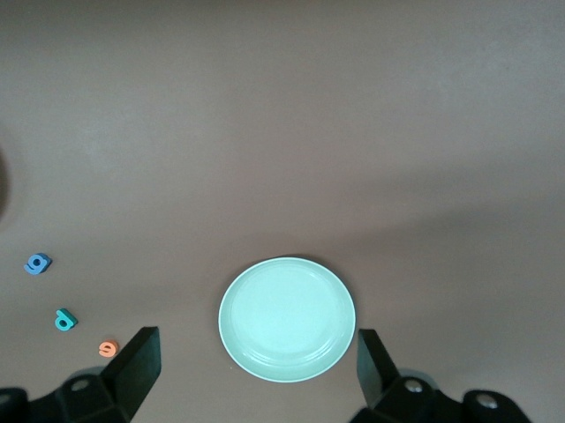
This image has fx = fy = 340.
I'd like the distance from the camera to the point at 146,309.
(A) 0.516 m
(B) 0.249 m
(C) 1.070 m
(A)

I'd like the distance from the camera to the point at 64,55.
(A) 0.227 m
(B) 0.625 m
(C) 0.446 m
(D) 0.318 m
(C)

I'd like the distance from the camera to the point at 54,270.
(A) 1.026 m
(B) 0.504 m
(B)

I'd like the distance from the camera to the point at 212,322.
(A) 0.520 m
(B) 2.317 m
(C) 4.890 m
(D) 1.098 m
(A)

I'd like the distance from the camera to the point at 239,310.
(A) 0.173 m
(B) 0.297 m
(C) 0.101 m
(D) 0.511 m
(D)

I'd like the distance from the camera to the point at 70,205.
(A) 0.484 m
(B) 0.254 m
(A)

